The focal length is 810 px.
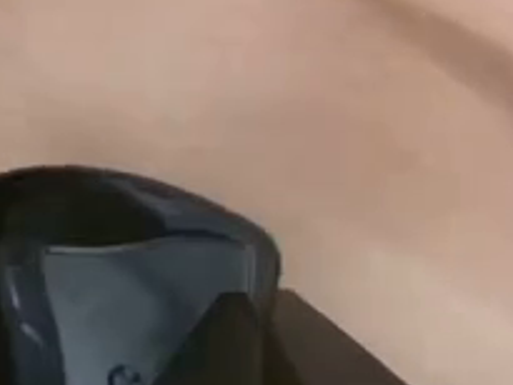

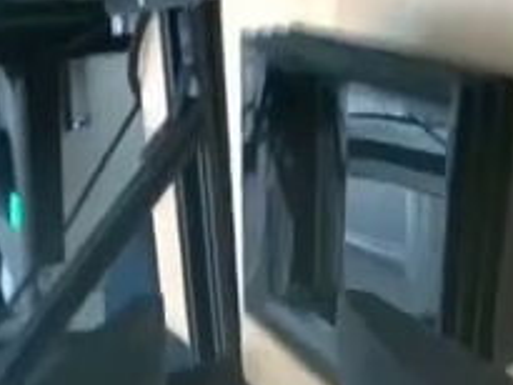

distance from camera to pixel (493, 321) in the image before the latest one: 18.0cm.
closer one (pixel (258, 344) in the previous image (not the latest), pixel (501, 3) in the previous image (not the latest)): Pixel (258, 344) in the previous image (not the latest).
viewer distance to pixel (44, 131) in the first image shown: 18.4cm.
